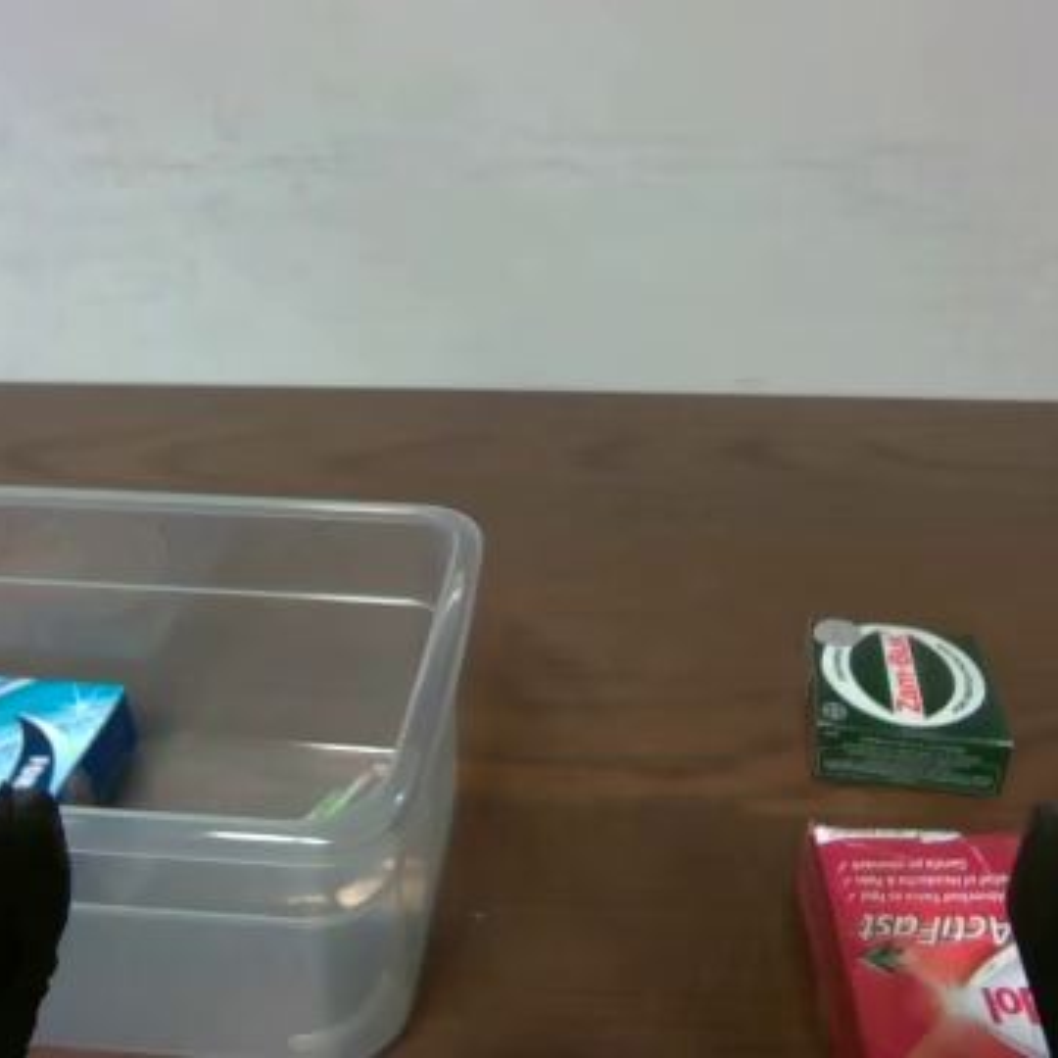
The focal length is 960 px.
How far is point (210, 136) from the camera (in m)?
0.54
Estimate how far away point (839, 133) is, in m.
0.52
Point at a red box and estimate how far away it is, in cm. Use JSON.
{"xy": [903, 886], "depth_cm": 24.7}
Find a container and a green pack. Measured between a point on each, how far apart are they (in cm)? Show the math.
Container: at (268, 612), depth ≈ 31.2 cm
Green pack: at (909, 718), depth ≈ 31.6 cm
Difference in the image plane ≈ 21.4 cm
Depth difference = 31.6 - 31.2 = 0.4 cm
Distance = sqrt(difference in the image plane^2 + depth difference^2) = sqrt(21.4^2 + 0.4^2) = 21.4 cm
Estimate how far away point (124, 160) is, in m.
0.55
